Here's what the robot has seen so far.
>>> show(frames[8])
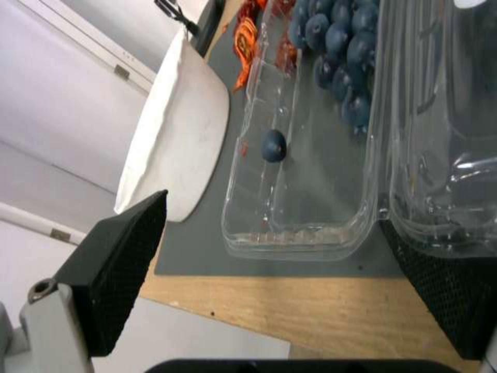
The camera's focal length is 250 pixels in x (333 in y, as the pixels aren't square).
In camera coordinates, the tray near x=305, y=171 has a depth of 20 centimeters.
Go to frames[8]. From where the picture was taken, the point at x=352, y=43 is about 16 centimeters away.
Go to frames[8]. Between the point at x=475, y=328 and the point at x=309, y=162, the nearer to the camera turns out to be the point at x=475, y=328.
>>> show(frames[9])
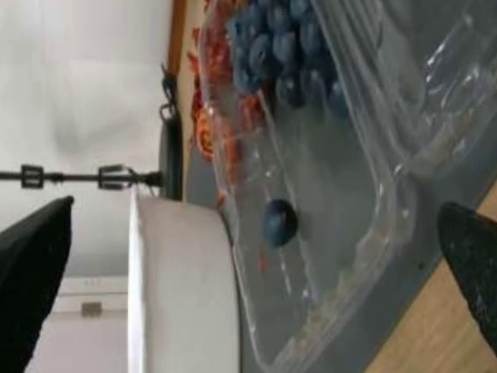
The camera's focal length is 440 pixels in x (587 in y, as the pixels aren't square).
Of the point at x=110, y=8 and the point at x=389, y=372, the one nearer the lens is the point at x=389, y=372.
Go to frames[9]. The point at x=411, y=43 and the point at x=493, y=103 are 5 centimeters apart.
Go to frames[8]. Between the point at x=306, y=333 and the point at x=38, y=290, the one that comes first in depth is the point at x=38, y=290.
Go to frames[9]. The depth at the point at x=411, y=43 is 18 centimeters.
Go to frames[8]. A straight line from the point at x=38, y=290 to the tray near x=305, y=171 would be 17 centimeters long.
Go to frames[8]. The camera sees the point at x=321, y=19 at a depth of 19 centimeters.
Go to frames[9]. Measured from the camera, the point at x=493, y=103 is 14 centimeters away.
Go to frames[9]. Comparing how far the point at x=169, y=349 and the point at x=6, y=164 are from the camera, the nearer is the point at x=169, y=349.
